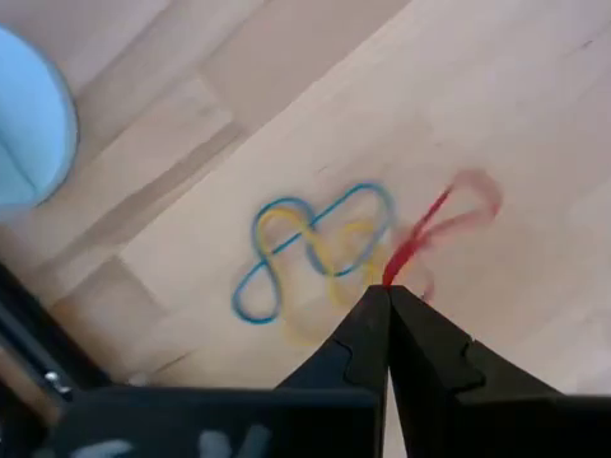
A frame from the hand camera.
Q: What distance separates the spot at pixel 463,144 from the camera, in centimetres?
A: 22.0
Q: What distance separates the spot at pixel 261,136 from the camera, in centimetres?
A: 23.0
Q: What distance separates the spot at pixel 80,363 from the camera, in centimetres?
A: 25.2
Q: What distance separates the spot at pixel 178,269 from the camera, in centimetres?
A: 24.7
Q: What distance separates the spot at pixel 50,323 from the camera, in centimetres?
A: 25.2
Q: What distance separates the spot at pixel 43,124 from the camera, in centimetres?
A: 22.9
